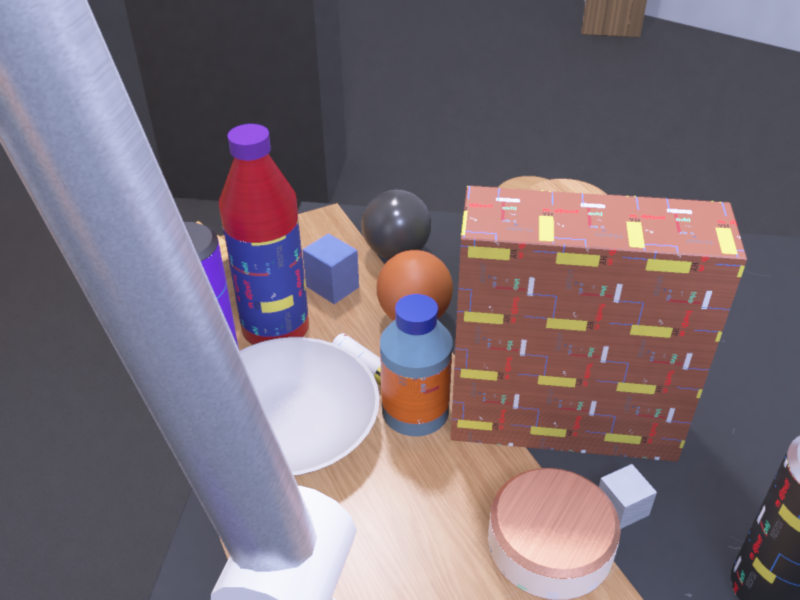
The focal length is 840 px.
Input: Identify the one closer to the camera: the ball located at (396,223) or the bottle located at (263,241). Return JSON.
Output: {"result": "bottle"}
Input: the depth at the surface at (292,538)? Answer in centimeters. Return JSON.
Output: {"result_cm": 39.4}
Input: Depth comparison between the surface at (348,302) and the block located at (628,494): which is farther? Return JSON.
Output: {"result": "surface at (348,302)"}
